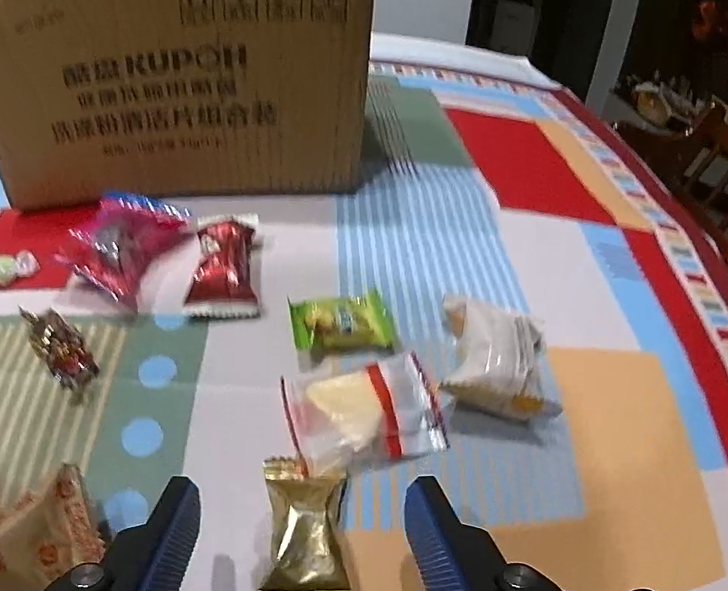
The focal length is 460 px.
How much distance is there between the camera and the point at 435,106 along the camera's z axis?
1.386ft

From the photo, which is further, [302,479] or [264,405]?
[264,405]

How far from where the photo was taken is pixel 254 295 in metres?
0.201

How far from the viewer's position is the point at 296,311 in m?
0.197

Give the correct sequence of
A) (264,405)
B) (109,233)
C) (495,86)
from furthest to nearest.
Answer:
1. (495,86)
2. (109,233)
3. (264,405)

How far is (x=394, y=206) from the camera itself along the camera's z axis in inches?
10.99

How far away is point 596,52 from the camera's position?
7.219 ft

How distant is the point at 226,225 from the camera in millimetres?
223

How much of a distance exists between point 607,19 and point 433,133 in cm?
259.9

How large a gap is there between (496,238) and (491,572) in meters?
0.219

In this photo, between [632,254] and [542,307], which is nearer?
[542,307]

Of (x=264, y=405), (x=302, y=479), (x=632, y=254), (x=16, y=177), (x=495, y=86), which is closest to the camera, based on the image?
(x=302, y=479)

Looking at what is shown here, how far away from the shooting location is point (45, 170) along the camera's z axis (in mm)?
229

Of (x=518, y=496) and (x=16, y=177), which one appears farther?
(x=16, y=177)

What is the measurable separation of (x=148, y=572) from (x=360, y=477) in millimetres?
98

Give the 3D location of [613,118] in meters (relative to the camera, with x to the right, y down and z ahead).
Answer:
(1.313, -0.955, 2.048)

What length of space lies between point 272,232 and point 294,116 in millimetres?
65

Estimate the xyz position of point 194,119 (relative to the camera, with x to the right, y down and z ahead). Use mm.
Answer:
(-88, -98, 228)

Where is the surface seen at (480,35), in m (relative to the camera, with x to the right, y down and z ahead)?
(0.905, -1.934, 2.978)

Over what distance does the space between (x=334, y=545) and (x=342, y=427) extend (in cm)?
4.4

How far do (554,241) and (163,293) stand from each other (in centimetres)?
23.2

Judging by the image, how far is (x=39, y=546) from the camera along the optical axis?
3.70 inches

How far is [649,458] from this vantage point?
0.175m
